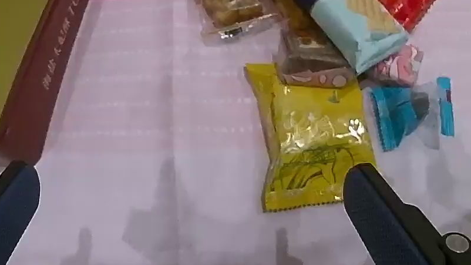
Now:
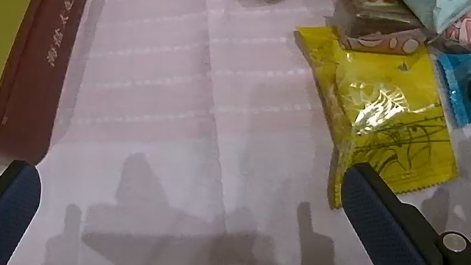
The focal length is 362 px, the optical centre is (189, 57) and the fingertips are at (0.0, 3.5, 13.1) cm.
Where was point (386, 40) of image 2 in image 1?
[316, 77]
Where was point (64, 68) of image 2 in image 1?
[57, 91]
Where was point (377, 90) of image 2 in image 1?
[306, 118]
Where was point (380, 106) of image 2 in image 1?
[307, 130]
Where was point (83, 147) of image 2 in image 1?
[69, 155]
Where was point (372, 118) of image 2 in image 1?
[299, 140]
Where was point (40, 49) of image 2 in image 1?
[38, 74]
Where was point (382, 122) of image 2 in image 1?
[308, 144]
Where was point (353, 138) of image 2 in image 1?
[281, 156]
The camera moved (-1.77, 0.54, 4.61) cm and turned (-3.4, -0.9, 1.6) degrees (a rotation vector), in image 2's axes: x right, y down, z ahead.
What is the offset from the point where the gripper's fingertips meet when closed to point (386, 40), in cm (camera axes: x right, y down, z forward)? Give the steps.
Same point in image 1: (316, 77)
Lens distortion: too large to triangulate
Depth by eye ≈ 16.1 cm
Right of the camera ≈ 9.8 cm
Down from the camera ≈ -0.9 cm
From the fingertips = (right, down, depth) − fingertips = (9.8, -0.9, 16.1) − (0.0, 3.5, 13.1) = (9.8, -4.4, 3.0) cm
Between the fingers? no
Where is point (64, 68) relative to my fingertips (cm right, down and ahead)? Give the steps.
Same point in image 1: (57, 91)
Lens distortion: small
Without the rotation = (57, 91) rotated by (3.4, 0.9, -1.6) degrees = (65, 73)
Disparity in y = 73 − 68 = 5 px, too small to triangulate
Depth by eye ≈ 19.7 cm
Right of the camera ≈ -7.1 cm
Down from the camera ≈ 0.6 cm
From the fingertips = (right, down, depth) − fingertips = (-7.1, 0.6, 19.7) − (0.0, 3.5, 13.1) = (-7.1, -2.9, 6.6) cm
Between the fingers? no
